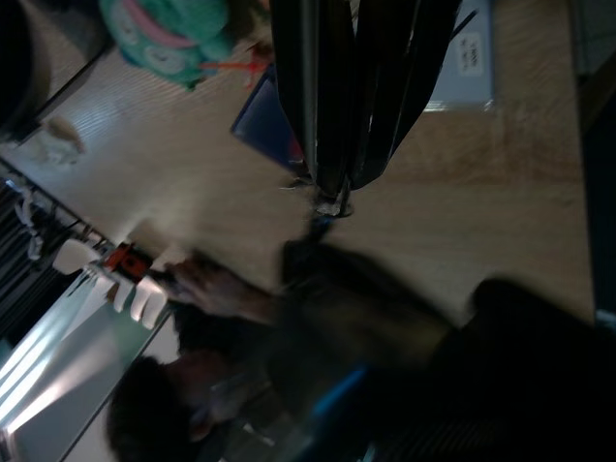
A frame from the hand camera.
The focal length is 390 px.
Which of the point at <508, 175> and the point at <136, 111> is at the front, depth-wise? Answer in a sentence.
It looks like the point at <508, 175> is nearer.
In this picture, how far from the camera is the point at <446, 232>? Measure in centimetres. Answer in a sentence.
The depth is 29.3 centimeters.
Which one's further back, the point at <147, 257> or the point at <407, 174>? Tell me briefly.
The point at <147, 257>, by depth.
What distance separates the point at <446, 232> from the point at <407, 174>? Measure in centimetres. Answer in a sentence.
My estimate is 6.2 centimeters.
Length of the straight line joining the point at <147, 257> and the point at <508, 175>? Measure in centimetres. Tell me briefly.
Just about 91.6 centimeters.
How far back from the lens is the point at <465, 198>? Measure in centimetres. Tell me briefly.
Close to 25.4 centimeters.
